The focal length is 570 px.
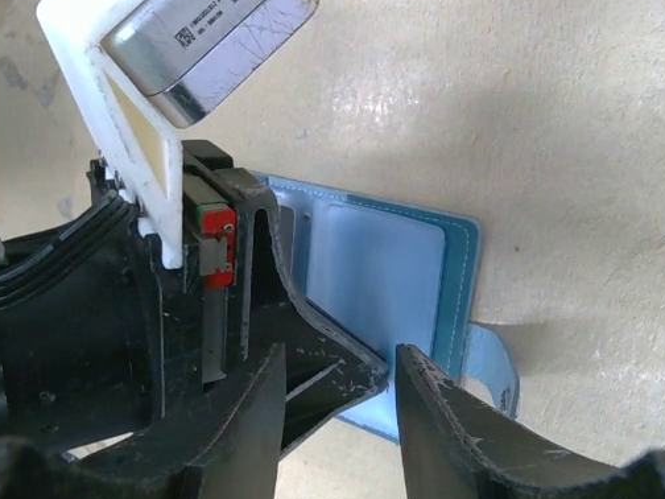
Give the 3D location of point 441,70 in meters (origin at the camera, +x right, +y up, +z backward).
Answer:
(0.040, 0.065, -0.210)

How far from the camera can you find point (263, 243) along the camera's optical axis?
0.498 feet

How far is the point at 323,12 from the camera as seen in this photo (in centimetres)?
23.3

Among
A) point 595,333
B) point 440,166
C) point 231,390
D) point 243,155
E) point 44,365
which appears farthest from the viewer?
point 243,155

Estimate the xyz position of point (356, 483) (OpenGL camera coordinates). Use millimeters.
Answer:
(12, -111, -267)

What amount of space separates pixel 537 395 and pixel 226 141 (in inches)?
6.94

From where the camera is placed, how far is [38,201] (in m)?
0.371

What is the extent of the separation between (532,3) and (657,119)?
5.6 centimetres

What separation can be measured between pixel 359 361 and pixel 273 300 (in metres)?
0.062

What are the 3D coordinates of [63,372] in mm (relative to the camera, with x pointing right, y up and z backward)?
(-63, -29, -134)

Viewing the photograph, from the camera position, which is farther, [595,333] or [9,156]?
[9,156]

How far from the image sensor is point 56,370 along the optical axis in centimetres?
13.3

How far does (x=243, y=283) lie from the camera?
0.140 m

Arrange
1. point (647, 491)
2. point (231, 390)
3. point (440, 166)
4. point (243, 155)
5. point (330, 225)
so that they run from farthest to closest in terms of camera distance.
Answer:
1. point (243, 155)
2. point (330, 225)
3. point (440, 166)
4. point (231, 390)
5. point (647, 491)

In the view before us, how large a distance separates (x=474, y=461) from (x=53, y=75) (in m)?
0.348

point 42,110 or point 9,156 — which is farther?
point 9,156

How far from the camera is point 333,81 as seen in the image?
236 millimetres

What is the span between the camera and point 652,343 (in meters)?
0.186

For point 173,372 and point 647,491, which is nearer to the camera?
point 647,491

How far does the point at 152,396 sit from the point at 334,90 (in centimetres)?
14.5

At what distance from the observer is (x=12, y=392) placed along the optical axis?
12.9cm

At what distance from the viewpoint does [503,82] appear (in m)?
0.198

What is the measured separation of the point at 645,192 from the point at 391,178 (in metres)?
0.091
